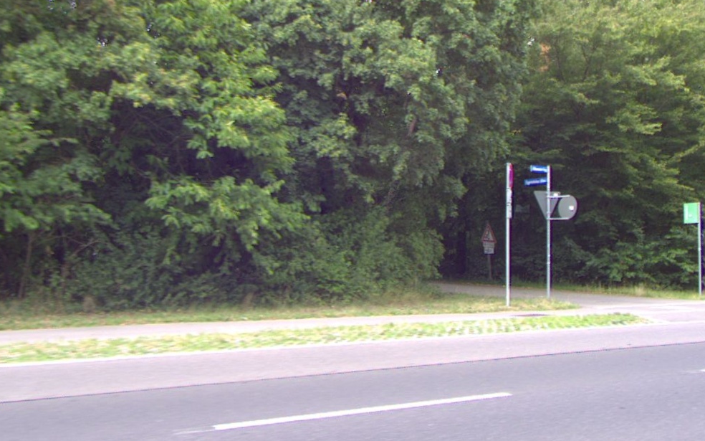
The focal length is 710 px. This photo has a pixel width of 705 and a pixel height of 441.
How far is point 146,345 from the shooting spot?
330 inches

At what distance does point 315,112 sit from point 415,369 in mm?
9958

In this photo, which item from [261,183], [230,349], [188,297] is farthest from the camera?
[261,183]

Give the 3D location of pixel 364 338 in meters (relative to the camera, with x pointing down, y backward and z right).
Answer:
(1.51, -9.46, 0.13)

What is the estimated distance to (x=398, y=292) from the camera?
60.6ft

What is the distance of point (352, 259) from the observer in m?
17.3

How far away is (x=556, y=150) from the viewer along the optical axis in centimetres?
2615

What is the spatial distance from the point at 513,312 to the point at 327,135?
17.6ft

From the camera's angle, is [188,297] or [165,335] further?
[188,297]

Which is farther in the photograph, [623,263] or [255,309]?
[623,263]

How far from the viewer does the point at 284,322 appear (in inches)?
444

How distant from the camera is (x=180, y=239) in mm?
14457

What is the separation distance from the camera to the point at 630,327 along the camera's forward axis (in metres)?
11.8

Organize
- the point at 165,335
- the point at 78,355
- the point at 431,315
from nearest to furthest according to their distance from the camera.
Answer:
the point at 78,355, the point at 165,335, the point at 431,315

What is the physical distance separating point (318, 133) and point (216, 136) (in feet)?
8.02

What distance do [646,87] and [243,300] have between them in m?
19.3

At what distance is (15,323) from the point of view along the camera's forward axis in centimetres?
1081

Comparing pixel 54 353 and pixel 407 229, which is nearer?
pixel 54 353

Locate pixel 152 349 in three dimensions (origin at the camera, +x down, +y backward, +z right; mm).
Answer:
(1458, -8060, -2352)

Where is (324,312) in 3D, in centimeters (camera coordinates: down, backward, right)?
(177, -1413, -60)

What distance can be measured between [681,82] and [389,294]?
1439cm

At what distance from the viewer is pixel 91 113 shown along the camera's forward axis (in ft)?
40.8

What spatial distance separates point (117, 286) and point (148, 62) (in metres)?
4.22
